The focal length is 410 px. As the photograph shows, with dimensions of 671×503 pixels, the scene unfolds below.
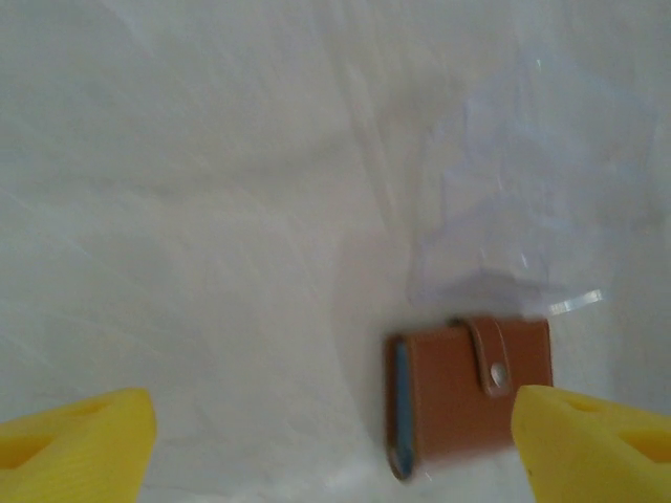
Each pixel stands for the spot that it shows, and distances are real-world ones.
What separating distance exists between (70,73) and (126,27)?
30 millimetres

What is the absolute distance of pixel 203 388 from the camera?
0.177 metres

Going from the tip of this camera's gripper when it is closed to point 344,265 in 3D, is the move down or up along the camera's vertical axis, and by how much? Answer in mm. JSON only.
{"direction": "up", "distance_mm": 29}

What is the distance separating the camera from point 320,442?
200 millimetres

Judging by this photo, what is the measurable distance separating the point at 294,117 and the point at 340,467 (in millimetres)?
174

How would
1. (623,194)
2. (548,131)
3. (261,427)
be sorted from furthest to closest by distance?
(623,194), (548,131), (261,427)

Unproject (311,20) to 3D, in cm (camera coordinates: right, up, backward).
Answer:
(-0.9, 11.4, -20.1)

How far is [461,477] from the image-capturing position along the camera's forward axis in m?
0.238

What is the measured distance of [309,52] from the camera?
0.657 feet

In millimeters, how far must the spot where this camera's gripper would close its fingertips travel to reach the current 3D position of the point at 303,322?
105

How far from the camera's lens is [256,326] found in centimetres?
18.7

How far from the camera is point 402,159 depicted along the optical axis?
0.223 m

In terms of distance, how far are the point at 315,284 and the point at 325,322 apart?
0.064 feet

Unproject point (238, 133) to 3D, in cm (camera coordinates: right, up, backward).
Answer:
(-4.1, 5.4, -18.5)

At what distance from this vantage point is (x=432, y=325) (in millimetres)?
231

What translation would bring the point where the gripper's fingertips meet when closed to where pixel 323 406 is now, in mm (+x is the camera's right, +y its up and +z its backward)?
(-4, -40, -108)

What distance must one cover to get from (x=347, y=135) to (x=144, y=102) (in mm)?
95

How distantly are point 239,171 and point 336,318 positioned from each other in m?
0.084

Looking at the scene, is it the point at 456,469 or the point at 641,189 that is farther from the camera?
the point at 641,189

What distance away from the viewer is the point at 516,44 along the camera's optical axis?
0.865 ft

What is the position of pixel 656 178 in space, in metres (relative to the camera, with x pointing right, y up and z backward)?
(0.268, 0.061, -0.333)

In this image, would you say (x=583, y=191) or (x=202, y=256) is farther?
(x=583, y=191)

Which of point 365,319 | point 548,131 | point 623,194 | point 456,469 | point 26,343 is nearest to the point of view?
point 26,343

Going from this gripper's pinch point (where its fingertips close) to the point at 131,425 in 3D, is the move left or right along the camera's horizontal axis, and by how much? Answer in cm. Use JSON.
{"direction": "left", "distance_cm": 4.1}

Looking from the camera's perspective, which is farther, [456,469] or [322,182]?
[456,469]

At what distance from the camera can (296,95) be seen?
0.646ft

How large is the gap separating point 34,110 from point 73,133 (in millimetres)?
15
